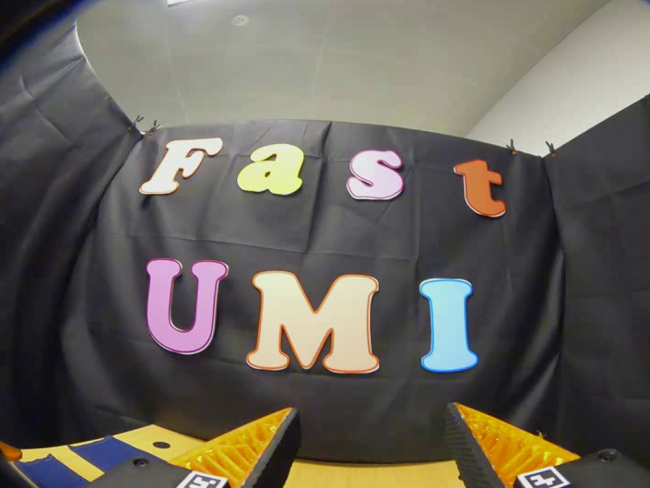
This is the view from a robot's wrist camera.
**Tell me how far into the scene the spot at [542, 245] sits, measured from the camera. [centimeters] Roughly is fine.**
About 67 centimeters.

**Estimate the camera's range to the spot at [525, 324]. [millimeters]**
About 609 millimeters.

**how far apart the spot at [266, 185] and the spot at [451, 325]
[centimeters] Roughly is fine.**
About 58 centimeters.

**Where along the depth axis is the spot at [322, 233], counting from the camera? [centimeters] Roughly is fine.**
About 67 centimeters.

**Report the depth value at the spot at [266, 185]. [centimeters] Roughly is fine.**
About 72 centimeters.

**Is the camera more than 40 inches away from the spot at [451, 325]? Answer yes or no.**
No.

